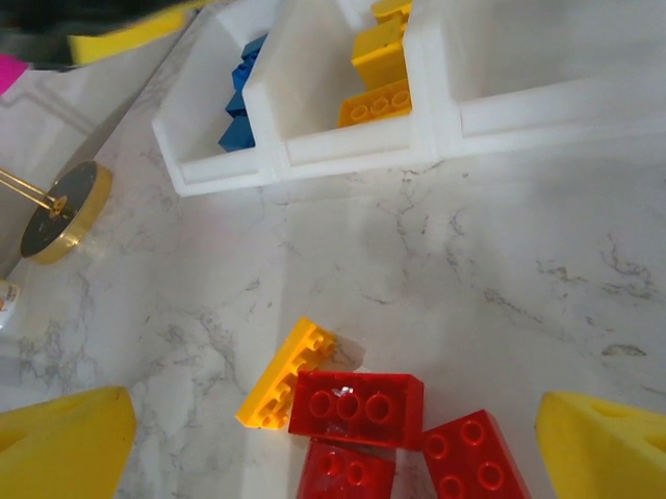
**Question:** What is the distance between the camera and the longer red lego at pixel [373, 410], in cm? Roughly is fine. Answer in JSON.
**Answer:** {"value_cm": 19}

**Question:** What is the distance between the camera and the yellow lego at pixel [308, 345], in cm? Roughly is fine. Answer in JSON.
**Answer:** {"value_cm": 22}

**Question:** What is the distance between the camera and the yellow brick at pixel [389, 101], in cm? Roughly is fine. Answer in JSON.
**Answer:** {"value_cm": 29}

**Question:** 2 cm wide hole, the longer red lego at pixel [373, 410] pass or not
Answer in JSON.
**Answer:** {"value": false}

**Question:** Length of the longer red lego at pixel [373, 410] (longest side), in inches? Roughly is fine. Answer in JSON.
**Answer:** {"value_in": 3}

